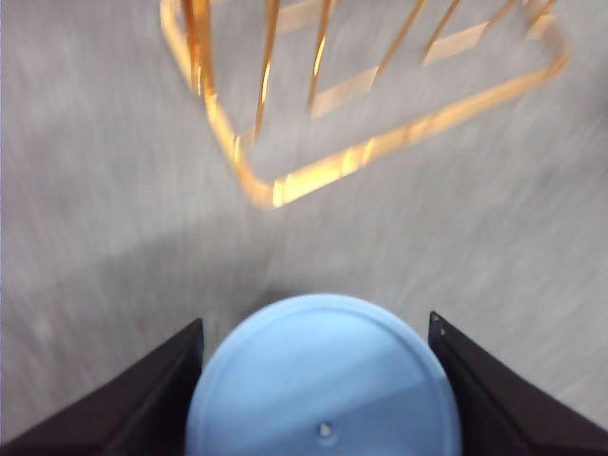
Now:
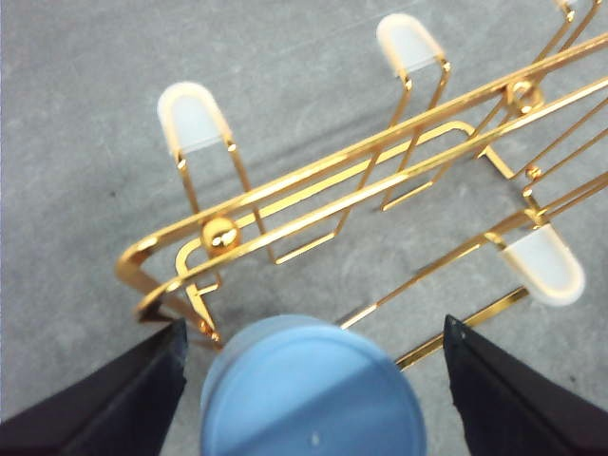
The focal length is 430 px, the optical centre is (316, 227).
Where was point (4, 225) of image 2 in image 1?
out of view
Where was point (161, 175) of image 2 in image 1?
out of view
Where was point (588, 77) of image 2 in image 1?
out of view
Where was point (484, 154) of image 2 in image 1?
out of view
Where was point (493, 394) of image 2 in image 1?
on the gripper
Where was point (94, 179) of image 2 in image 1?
out of view
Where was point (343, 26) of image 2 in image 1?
out of view
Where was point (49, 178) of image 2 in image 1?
out of view
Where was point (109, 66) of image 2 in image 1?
out of view
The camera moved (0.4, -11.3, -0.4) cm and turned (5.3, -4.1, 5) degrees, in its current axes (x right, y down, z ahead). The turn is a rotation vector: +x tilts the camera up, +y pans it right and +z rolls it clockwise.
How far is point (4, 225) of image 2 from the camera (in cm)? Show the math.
Match in image 1: out of view, so can't triangulate
Estimated depth ≈ 27.3 cm
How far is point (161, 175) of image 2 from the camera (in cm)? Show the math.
Match in image 1: out of view, so can't triangulate
Estimated depth ≈ 29.3 cm
